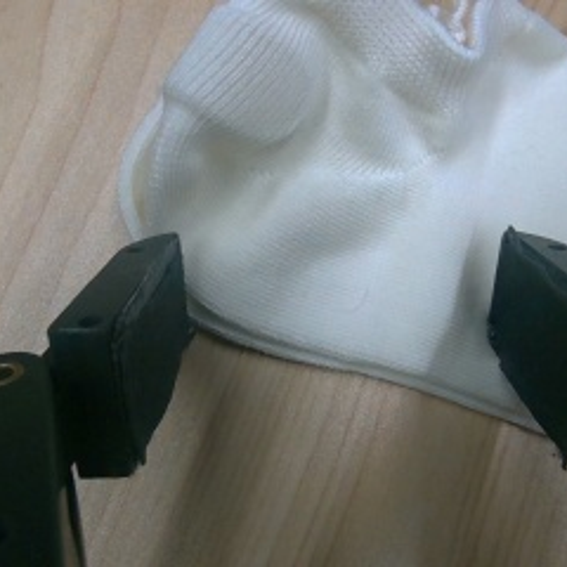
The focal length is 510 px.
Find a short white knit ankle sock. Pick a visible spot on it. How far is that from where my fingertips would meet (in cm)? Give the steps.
Where the fingertips would meet: pixel (327, 261), depth ≈ 10.8 cm
Short white knit ankle sock: pixel (350, 142), depth ≈ 10.1 cm
Ahead = object depth − fingertip depth = 10.1 − 10.8 = -0.7 cm
Right of the fingertips ≈ 0.4 cm
Down from the fingertips ≈ -2.3 cm
Total distance = √(ahead² + right² + down²) = √((-0.7)² + 0.4² + (-2.3)²) = 2.4 cm
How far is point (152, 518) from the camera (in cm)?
9.7
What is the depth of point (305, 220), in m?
0.10
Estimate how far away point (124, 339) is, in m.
0.07
